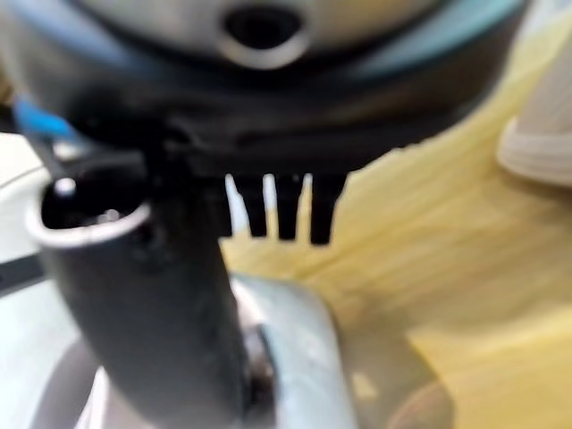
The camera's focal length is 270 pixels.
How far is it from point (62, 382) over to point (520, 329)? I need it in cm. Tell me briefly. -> Roughly 25 centimetres in a straight line.
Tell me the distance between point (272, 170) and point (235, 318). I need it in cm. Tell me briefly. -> About 5 centimetres apart.
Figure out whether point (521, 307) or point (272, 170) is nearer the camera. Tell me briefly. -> Closer: point (272, 170)
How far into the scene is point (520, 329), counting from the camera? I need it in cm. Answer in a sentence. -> Its depth is about 9 centimetres.
